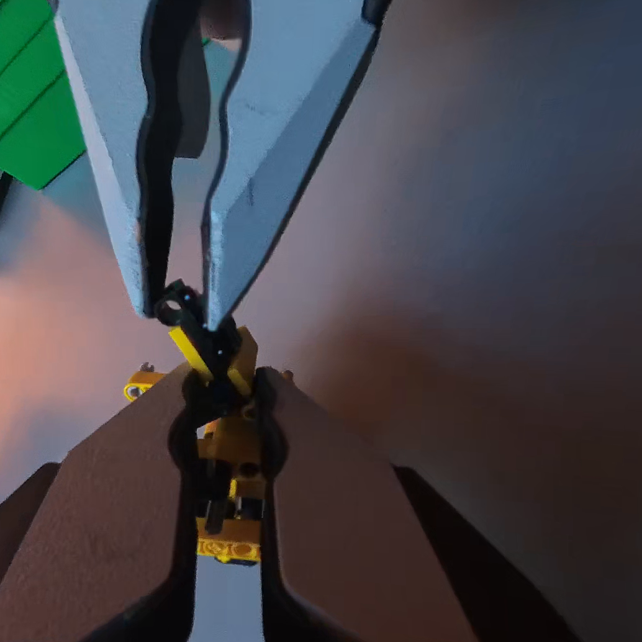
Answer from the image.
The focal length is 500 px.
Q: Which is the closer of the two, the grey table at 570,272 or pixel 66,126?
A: the grey table at 570,272
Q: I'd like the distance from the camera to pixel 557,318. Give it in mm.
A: about 170 mm
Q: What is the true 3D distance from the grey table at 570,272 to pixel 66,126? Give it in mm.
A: about 373 mm
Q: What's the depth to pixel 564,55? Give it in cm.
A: about 21.8 cm
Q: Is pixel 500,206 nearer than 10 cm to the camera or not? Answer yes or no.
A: no
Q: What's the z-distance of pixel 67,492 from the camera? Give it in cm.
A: about 7.7 cm
